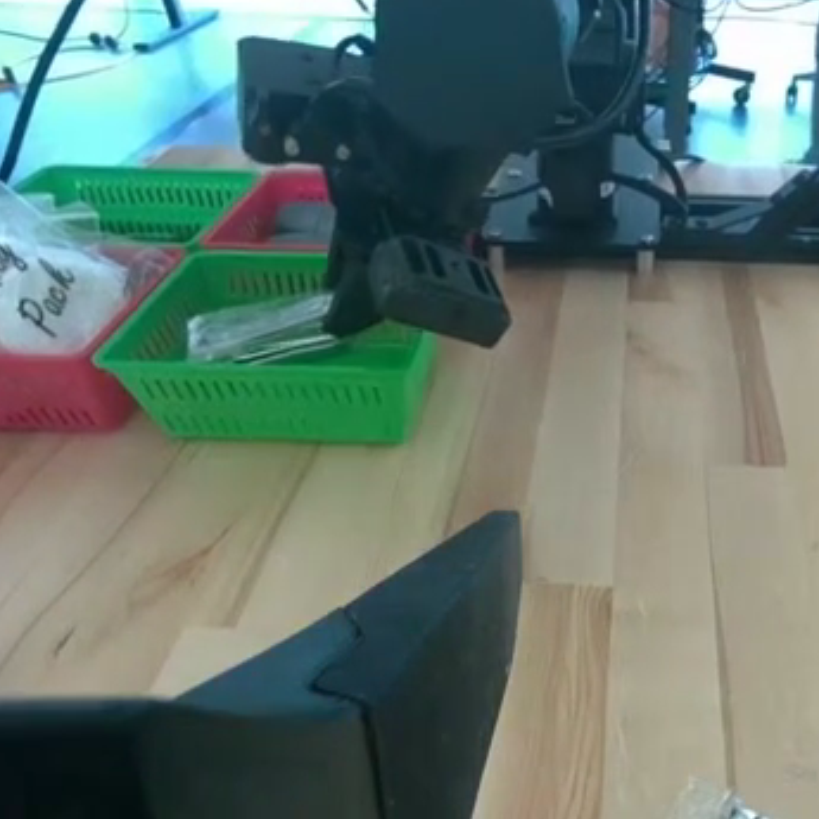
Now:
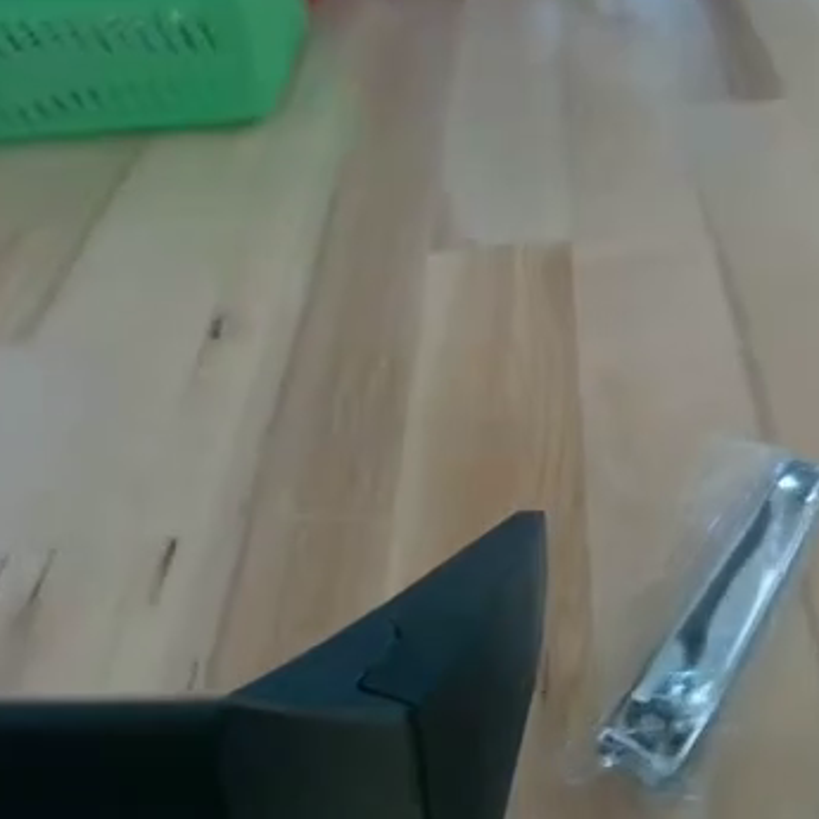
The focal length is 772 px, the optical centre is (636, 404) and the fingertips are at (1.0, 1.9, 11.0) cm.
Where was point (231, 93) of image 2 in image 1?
[385, 426]
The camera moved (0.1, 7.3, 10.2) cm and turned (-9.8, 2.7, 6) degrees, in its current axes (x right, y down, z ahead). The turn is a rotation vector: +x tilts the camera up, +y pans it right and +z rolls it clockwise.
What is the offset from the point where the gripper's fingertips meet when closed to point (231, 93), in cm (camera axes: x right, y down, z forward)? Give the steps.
In image 1: (385, 426)
Lens distortion: small
Without the rotation = (385, 426) rotated by (9.8, -2.7, -6) degrees = (339, 322)
Shift in y = 322 − 93 = 229 px
Pixels from centre = 322 − 404 = -82 px
Depth = (focal length × move down − pixels from centre × move ahead) / shift = (772 × 7.3 − (-82) × 10.2) / 229 = (5635.6 − (-836.4)) / 229 = 6472 / 229 = 28.3 cm
Right of the camera ≈ -15.0 cm
Down from the camera ≈ -11.5 cm
From the fingertips = (right, down, depth) − fingertips = (-15.0, -11.5, 28.3) − (1.0, 1.9, 11.0) = (-16.0, -13.4, 17.3) cm
Between the fingers? no
